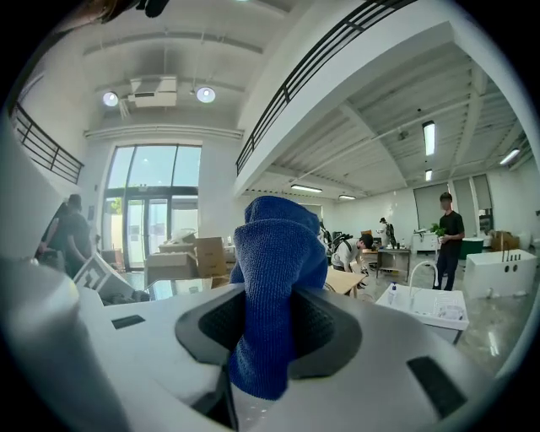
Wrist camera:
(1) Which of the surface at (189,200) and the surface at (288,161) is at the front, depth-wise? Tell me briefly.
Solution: That would be the surface at (288,161).
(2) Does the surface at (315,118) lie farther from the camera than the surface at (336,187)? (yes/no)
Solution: no
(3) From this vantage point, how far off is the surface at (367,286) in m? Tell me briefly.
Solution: About 2.22 m from the camera.
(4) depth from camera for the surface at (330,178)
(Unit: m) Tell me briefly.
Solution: I'd say 3.57 m.
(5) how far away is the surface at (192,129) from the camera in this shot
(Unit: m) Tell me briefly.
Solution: Estimated at 3.36 m.
